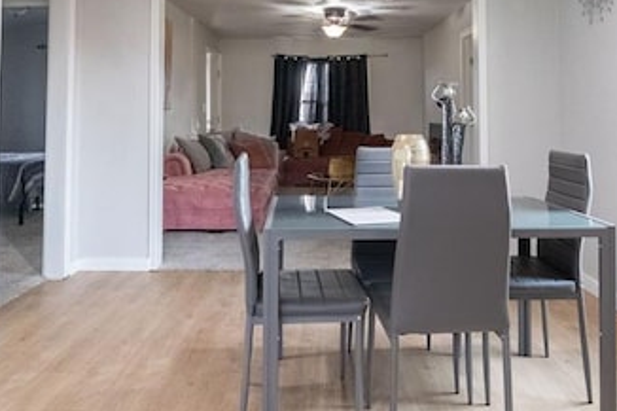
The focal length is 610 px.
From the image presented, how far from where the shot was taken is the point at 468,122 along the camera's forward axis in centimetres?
233

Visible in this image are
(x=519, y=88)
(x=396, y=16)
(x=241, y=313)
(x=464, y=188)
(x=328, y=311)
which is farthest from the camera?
(x=396, y=16)

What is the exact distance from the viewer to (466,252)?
1.80m

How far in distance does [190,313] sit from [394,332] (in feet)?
6.41

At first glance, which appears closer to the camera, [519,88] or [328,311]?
[328,311]

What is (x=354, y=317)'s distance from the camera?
2061 millimetres

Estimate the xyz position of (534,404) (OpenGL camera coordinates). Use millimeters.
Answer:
(855, -743, -2280)

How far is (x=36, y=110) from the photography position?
901 cm

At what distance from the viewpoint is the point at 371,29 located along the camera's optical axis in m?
8.71

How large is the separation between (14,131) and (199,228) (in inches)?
181

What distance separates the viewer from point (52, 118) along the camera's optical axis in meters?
4.31

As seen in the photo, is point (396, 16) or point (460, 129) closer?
point (460, 129)

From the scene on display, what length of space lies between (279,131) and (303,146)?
2.59ft

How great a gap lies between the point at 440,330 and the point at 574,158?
1.11 m

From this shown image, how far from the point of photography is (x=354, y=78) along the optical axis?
9.90 meters

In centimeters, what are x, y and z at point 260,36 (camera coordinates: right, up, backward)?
(-76, 275, -985)

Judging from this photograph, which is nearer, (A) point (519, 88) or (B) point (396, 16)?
(A) point (519, 88)

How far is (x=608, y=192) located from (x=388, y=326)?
7.02 feet

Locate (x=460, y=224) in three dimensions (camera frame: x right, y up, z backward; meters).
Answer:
(0.45, -0.05, -1.77)

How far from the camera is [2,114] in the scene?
29.7ft

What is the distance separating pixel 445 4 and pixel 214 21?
3243 millimetres

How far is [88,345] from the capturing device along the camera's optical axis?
309cm

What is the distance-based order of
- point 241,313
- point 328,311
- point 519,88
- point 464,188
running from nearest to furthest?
point 464,188, point 328,311, point 241,313, point 519,88
